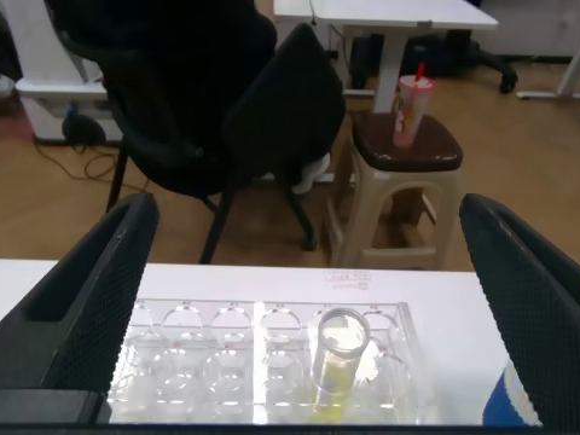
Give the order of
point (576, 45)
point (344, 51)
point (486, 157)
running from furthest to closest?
point (576, 45) > point (344, 51) > point (486, 157)

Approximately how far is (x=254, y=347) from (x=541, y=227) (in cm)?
164.8

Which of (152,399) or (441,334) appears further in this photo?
(441,334)

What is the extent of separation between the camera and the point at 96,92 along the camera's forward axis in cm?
173.5

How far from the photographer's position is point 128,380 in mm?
313

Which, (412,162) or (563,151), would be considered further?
(563,151)

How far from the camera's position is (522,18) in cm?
282.0

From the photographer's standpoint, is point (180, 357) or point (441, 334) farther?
point (441, 334)

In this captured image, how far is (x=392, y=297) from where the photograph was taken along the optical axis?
402mm

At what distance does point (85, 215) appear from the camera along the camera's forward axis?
1532mm

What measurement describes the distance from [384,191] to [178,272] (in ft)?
2.630

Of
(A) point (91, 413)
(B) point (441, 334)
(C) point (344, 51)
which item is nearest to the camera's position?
(A) point (91, 413)

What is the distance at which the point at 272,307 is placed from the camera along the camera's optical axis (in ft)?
1.067

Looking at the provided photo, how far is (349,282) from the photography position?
41.5 cm

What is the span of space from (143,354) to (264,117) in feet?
2.024

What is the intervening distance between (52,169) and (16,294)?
1620 millimetres

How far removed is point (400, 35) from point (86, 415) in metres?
1.499

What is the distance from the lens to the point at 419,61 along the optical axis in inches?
106.71

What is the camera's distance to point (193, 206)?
1.612 m

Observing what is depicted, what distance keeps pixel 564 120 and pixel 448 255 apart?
5.136 ft

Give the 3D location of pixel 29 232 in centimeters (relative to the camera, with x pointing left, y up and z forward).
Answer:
(98.4, -5.7, 144.6)

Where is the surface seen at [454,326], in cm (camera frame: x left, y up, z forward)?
(-15.8, -10.5, 37.8)

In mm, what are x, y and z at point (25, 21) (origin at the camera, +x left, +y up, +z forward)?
(1100, 818, 1596)
